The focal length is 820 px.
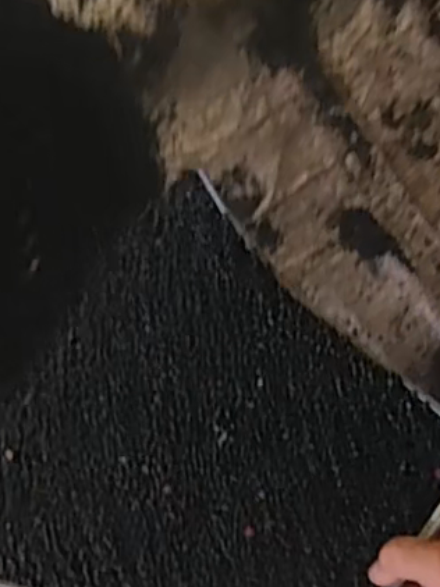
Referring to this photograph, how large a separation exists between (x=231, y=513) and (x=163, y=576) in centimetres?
5.1

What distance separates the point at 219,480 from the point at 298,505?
0.047m

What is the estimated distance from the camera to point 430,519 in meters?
0.445

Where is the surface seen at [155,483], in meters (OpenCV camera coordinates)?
(-0.035, 0.104, 0.442)

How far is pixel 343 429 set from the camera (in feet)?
1.462

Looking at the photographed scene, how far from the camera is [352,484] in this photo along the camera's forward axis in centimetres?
44.6

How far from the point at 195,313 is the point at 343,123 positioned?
0.617 meters

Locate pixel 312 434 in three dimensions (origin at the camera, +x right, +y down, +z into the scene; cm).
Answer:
(5.1, 7.8, 44.4)

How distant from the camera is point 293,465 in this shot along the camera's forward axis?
1.454 feet

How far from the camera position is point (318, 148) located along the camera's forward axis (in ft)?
3.301

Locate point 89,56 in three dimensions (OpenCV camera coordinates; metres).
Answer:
(-0.158, -0.289, 1.067)

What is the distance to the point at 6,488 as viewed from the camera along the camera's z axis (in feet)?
1.505

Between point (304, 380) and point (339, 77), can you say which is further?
point (339, 77)

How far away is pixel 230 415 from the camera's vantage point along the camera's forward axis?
444mm

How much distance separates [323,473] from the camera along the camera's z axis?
1.460 feet

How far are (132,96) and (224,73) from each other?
0.118 meters

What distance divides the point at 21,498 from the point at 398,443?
212 millimetres

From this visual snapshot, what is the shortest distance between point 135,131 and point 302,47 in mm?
228

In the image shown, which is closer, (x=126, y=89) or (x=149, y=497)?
(x=149, y=497)

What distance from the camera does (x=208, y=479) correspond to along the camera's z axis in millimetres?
442
